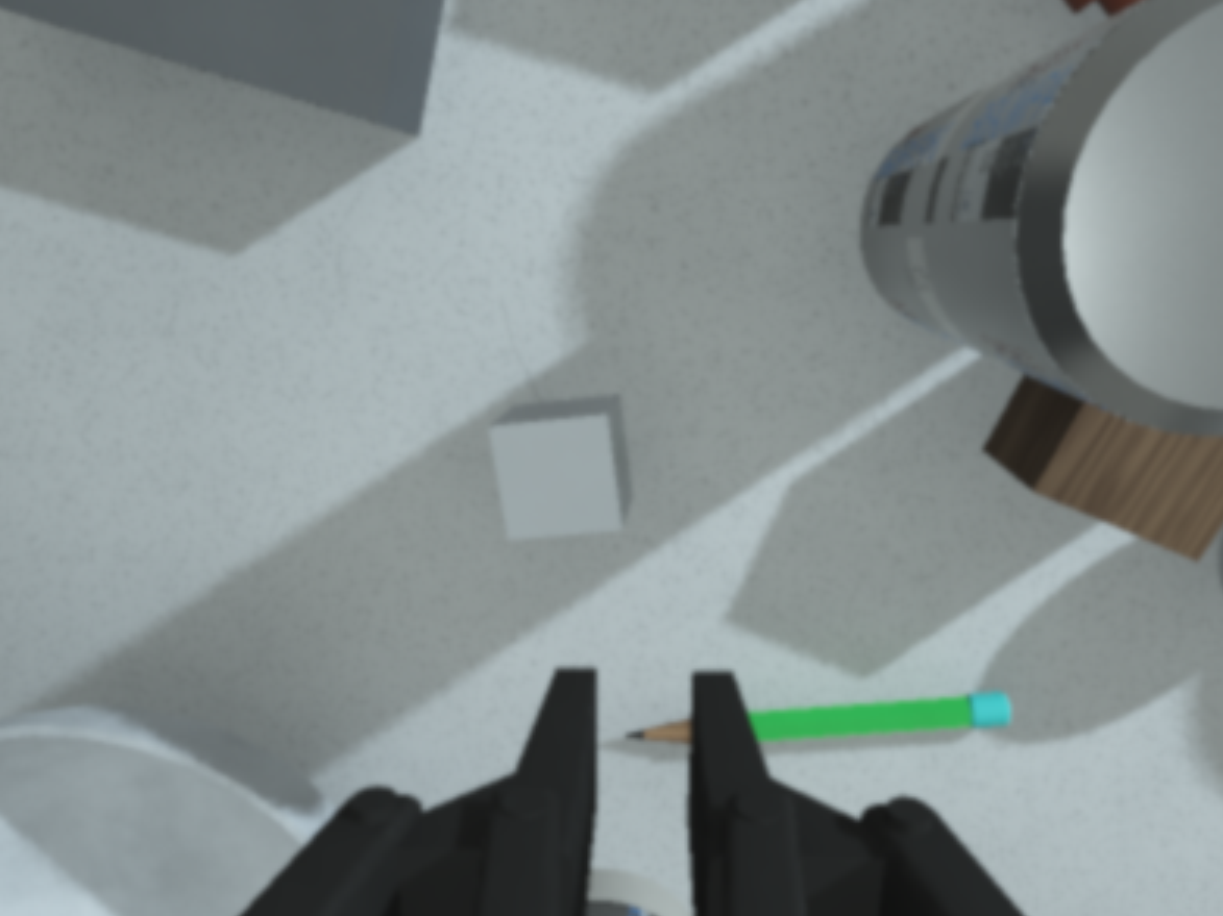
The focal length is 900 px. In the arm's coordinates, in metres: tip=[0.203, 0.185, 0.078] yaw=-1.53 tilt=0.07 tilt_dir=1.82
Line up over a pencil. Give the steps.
Pencil: pixel (861, 717)
Going straight down, the gripper lands at: (680, 494)
Gap right in the image ≈ 0.056 m
Gap up in the image ≈ -0.062 m
Image right, in the arm's axes = (cos(yaw), sin(yaw)) = (cos(-1.53), sin(-1.53)) = (0.041, -0.999)
Image up, in the arm's axes = (-sin(yaw), cos(yaw)) = (0.999, 0.041)
Move = gap right × image right + gap up × image up = 0.056 × (0.041, -0.999) + (-0.062) × (0.999, 0.041) = (-0.060, -0.058) m
Goal = tip + move = (0.203, 0.185) + (-0.060, -0.058) = (0.143, 0.127) m
Length of the move = √((-0.060)² + (-0.058)²) = 0.083 m
Lined up to begin with (within 0.02 m)? 0.083 ≥ 0.02, so no
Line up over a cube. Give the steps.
Cube: pixel (561, 467)
Going straight down, the gripper lands at: (680, 494)
Gap right in the image ≈ -0.028 m
Gap up in the image ≈ 0.014 m
Image right, in the arm's axes = (cos(yaw), sin(yaw)) = (cos(-1.53), sin(-1.53)) = (0.041, -0.999)
Image up, in the arm's axes = (-sin(yaw), cos(yaw)) = (0.999, 0.041)
Move = gap right × image right + gap up × image up = -0.028 × (0.041, -0.999) + 0.014 × (0.999, 0.041) = (0.013, 0.029) m
Goal = tip + move = (0.203, 0.185) + (0.013, 0.029) = (0.216, 0.214) m
Length of the move = √(0.013² + 0.029²) = 0.032 m
Lined up to begin with (within 0.02 m)? 0.032 ≥ 0.02, so no
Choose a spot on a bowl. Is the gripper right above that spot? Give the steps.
Bowl: pixel (54, 886)
Going straight down, the gripper lands at: (680, 494)
Gap right in the image ≈ -0.207 m
Gap up in the image ≈ -0.144 m
Image right, in the arm's axes = (cos(yaw), sin(yaw)) = (cos(-1.53), sin(-1.53)) = (0.041, -0.999)
Image up, in the arm's axes = (-sin(yaw), cos(yaw)) = (0.999, 0.041)
Move = gap right × image right + gap up × image up = -0.207 × (0.041, -0.999) + (-0.144) × (0.999, 0.041) = (-0.152, 0.201) m
Goal = tip + move = (0.203, 0.185) + (-0.152, 0.201) = (0.051, 0.386) m
Length of the move = √((-0.152)² + 0.201²) = 0.252 m
Lined up (within 0.02 m)? 0.252 ≥ 0.02, so no
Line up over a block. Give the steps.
Block: pixel (1127, 467)
Going straight down, the gripper lands at: (680, 494)
Gap right in the image ≈ 0.101 m
Gap up in the image ≈ 0.023 m
Image right, in the arm's axes = (cos(yaw), sin(yaw)) = (cos(-1.53), sin(-1.53)) = (0.041, -0.999)
Image up, in the arm's axes = (-sin(yaw), cos(yaw)) = (0.999, 0.041)
Move = gap right × image right + gap up × image up = 0.101 × (0.041, -0.999) + 0.023 × (0.999, 0.041) = (0.027, -0.100) m
Goal = tip + move = (0.203, 0.185) + (0.027, -0.100) = (0.230, 0.085) m
Length of the move = √(0.027² + (-0.100)²) = 0.104 m
Lined up to begin with (within 0.02 m)? 0.104 ≥ 0.02, so no
